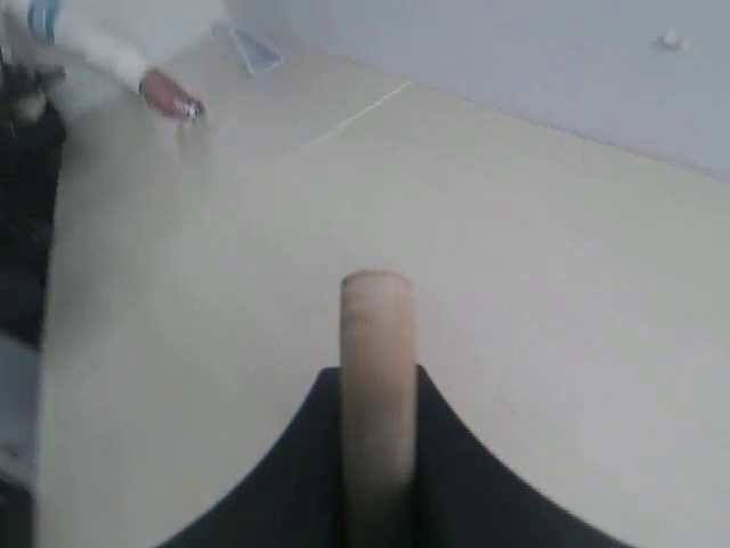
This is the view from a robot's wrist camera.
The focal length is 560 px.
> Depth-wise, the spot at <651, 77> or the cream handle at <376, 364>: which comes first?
cream handle at <376, 364>
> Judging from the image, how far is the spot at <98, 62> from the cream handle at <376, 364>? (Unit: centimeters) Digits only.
155.2
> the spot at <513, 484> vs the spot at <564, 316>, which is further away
spot at <564, 316>
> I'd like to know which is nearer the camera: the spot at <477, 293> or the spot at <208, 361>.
spot at <477, 293>
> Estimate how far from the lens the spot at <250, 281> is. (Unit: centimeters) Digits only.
70.4
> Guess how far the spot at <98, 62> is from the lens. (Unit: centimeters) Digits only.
140.3
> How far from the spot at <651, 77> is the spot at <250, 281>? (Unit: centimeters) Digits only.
48.4
